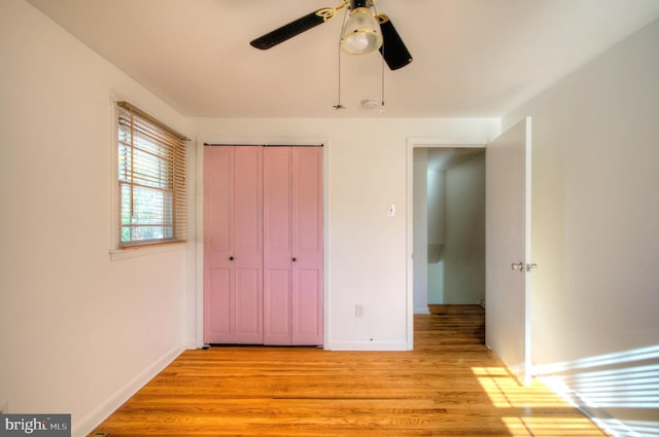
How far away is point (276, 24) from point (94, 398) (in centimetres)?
248

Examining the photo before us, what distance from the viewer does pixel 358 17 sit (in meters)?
0.99

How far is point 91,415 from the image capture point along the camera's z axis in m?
1.58

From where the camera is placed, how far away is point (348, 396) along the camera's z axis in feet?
6.22

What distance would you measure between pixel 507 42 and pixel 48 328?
2.99m

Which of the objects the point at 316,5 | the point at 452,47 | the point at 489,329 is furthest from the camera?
the point at 489,329

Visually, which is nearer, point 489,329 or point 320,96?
point 320,96

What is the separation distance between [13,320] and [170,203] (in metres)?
1.37

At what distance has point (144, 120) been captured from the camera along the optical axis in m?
2.02

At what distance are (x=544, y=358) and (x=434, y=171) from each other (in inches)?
120

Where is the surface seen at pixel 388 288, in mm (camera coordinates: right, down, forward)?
(604, 714, 2629)

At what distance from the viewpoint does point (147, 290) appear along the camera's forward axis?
6.84ft

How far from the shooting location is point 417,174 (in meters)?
3.63

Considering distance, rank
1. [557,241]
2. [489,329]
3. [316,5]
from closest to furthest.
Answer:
[316,5]
[557,241]
[489,329]

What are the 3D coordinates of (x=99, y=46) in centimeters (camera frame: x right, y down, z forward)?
(-141, -105, 158)

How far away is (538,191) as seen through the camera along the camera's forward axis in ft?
6.89

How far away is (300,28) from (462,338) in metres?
3.16

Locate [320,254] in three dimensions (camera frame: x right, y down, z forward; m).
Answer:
(-0.09, 0.37, 2.64)

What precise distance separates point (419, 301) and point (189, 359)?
2873mm

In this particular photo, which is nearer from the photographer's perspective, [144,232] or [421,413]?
[421,413]

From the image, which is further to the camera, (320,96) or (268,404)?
(320,96)

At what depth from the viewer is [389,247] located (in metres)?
2.64

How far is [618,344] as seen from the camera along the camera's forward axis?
1.51 meters
